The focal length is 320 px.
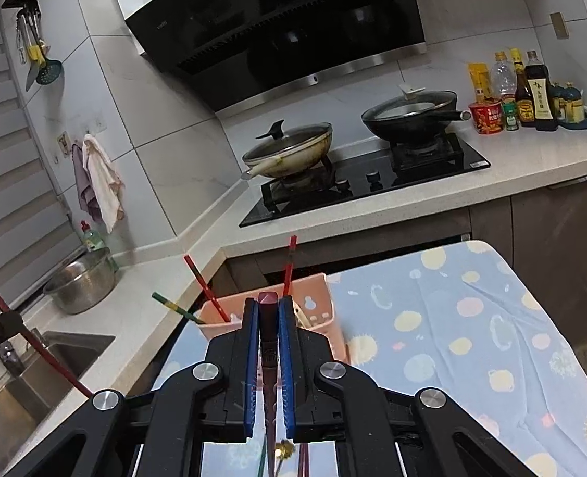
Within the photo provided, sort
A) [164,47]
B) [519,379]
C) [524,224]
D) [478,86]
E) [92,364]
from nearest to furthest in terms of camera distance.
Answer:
[519,379], [92,364], [524,224], [164,47], [478,86]

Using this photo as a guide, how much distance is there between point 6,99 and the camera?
75.7 centimetres

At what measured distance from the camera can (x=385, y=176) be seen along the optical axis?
92.1cm

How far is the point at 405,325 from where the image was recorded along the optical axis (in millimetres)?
483

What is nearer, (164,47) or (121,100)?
(121,100)

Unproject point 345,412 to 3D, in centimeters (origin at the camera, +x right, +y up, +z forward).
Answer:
(1.2, -3.8, 6.3)

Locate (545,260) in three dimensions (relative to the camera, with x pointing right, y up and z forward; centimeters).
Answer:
(71.0, -6.8, 70.2)

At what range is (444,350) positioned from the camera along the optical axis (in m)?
0.408

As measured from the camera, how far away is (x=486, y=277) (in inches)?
19.53

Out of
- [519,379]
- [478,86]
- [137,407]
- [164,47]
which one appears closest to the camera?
[137,407]

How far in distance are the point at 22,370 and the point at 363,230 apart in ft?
3.388

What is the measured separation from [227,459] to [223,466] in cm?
1.2

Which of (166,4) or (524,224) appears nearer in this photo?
(524,224)

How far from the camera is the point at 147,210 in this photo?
0.920m

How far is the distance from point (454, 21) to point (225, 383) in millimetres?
1358

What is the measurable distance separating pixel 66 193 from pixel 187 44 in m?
0.698

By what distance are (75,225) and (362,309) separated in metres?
1.081

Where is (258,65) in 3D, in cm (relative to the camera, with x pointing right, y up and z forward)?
(-11.9, 62.8, 105.4)

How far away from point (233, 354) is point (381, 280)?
54.7 cm

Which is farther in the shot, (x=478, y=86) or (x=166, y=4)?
(x=478, y=86)

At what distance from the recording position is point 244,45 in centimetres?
96.1

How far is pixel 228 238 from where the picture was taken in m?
0.935

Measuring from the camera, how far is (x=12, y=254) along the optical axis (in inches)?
30.43
